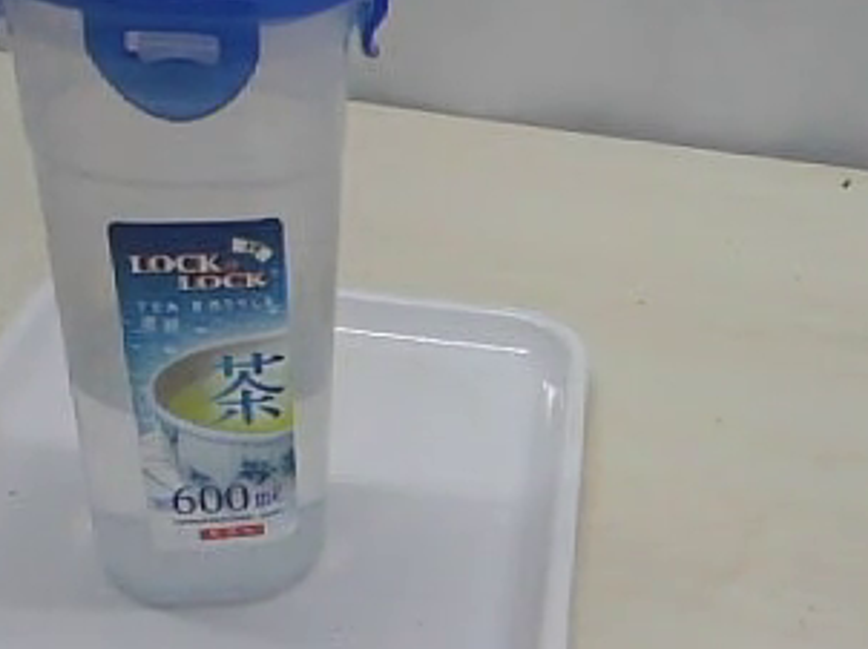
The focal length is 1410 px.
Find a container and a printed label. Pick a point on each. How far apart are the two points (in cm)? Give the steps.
Container: at (179, 4), depth ≈ 26.8 cm
Printed label: at (199, 288), depth ≈ 31.7 cm
Difference across the image ≈ 4.8 cm
Depth difference = 31.7 - 26.8 = 4.9 cm
Total distance = √(difference across the image² + depth difference²) = √(4.8² + 4.9²) = 6.9 cm
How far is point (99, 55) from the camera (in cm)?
27.5
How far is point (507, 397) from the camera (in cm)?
49.9
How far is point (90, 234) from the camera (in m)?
0.305
